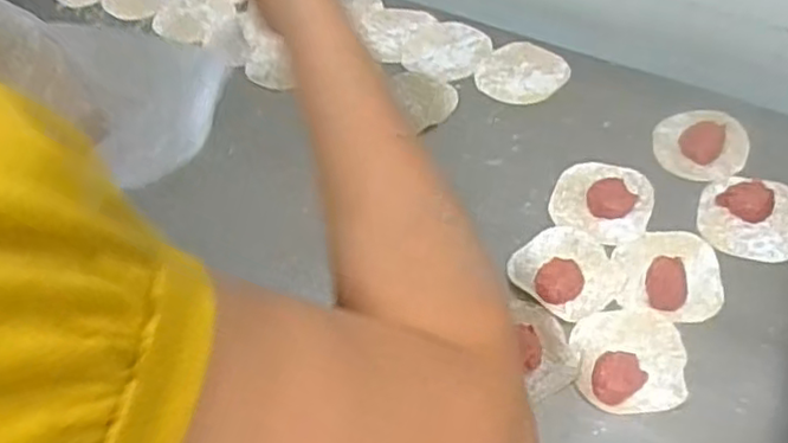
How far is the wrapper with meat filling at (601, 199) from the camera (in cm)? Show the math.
Endpoints: (547, 204), (654, 204)
True span ≈ 8.8 cm
Apparent span = 654 − 547 = 107 px
Focal length ≈ 780 px
Distance = focal length × true span / apparent span = 780 × 8.8 / 107 = 64.1 cm
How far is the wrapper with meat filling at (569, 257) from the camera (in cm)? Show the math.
Endpoints: (527, 242), (609, 303)
True span ≈ 7.9 cm
Apparent span = √((609 − 527)² + (303 − 242)²) = 102 px
Distance = focal length × true span / apparent span = 780 × 7.9 / 102 = 60.4 cm
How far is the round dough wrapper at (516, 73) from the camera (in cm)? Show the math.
Endpoints: (474, 73), (570, 73)
True span ≈ 9.2 cm
Apparent span = 570 − 474 = 96 px
Distance = focal length × true span / apparent span = 780 × 9.2 / 96 = 74.7 cm
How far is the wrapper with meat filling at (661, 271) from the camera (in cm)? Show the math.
Endpoints: (615, 296), (724, 296)
True span ≈ 8.3 cm
Apparent span = 724 − 615 = 109 px
Distance = focal length × true span / apparent span = 780 × 8.3 / 109 = 59.4 cm
